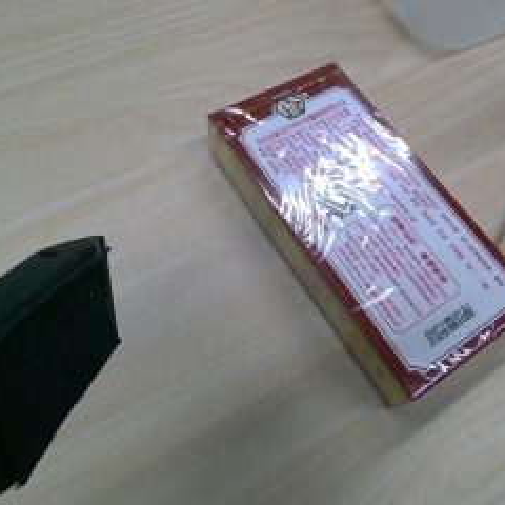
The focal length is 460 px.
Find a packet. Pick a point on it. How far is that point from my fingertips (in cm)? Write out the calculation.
Where the fingertips would meet: pixel (342, 278), depth ≈ 11.2 cm
Packet: pixel (417, 289), depth ≈ 14.6 cm
Forward = object depth - fingertip depth = 14.6 - 11.2 = 3.4 cm
Right of the fingertips ≈ 2.8 cm
Down from the fingertips ≈ 0.6 cm
Total distance = sqrt(forward^2 + right^2 + down^2) = sqrt(3.4^2 + 2.8^2 + 0.6^2) = 4.4 cm
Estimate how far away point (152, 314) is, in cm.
15.7
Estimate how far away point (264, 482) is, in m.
0.14
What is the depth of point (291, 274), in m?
0.17
